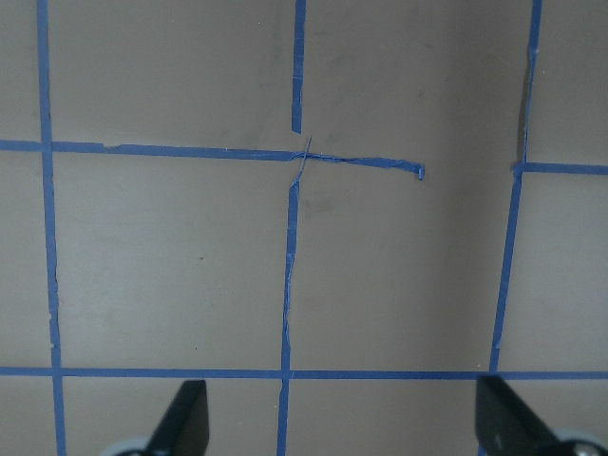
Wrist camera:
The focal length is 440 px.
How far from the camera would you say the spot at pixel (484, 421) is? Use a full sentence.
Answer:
The distance between the lens and the spot at pixel (484, 421) is 13.9 cm.
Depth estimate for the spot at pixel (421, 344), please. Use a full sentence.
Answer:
From the lens, the spot at pixel (421, 344) is about 48.8 cm away.
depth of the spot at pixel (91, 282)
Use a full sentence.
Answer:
Seen from the camera, the spot at pixel (91, 282) lies at a depth of 45.1 cm.
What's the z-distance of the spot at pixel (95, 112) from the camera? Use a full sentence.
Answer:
Along the camera's viewing axis, the spot at pixel (95, 112) is 42.2 cm out.
